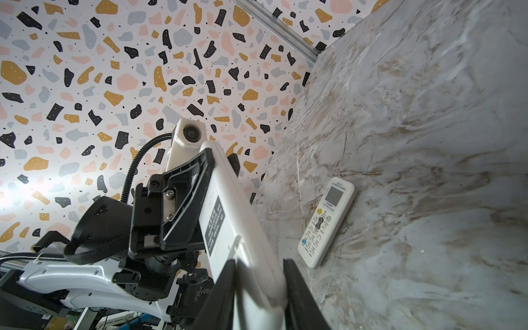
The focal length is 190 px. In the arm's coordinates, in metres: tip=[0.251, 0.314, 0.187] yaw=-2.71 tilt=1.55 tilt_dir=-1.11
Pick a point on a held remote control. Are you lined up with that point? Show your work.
Held remote control: pixel (245, 257)
Going straight down, the gripper lands at: (257, 269)
Error right in the image ≈ 0.007 m, after correcting for the viewing angle (in raw pixels, the point is left of the landing spot)
Error up in the image ≈ -0.002 m
Image right, in the arm's axes = (cos(yaw), sin(yaw)) = (cos(-2.71), sin(-2.71)) = (-0.908, -0.418)
Image up, in the arm's axes = (-sin(yaw), cos(yaw)) = (0.418, -0.908)
Move = error right × image right + error up × image up = 0.007 × (-0.908, -0.418) + (-0.002) × (0.418, -0.908) = (-0.007, -0.001) m
Goal = tip + move = (0.251, 0.314) + (-0.007, -0.001) = (0.244, 0.313) m
Length of the move = √((-0.007)² + (-0.001)²) = 0.007 m
Lined up (within 0.02 m)? 0.007 < 0.02, so yes
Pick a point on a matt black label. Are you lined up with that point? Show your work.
Matt black label: pixel (215, 226)
Going straight down, the gripper lands at: (257, 269)
Error right in the image ≈ -0.017 m
Error up in the image ≈ 0.030 m
Image right, in the arm's axes = (cos(yaw), sin(yaw)) = (cos(-2.71), sin(-2.71)) = (-0.908, -0.418)
Image up, in the arm's axes = (-sin(yaw), cos(yaw)) = (0.418, -0.908)
Move = error right × image right + error up × image up = -0.017 × (-0.908, -0.418) + 0.030 × (0.418, -0.908) = (0.028, -0.020) m
Goal = tip + move = (0.251, 0.314) + (0.028, -0.020) = (0.279, 0.294) m
Length of the move = √(0.028² + (-0.020)²) = 0.034 m
Lined up (within 0.02 m)? 0.034 ≥ 0.02, so no
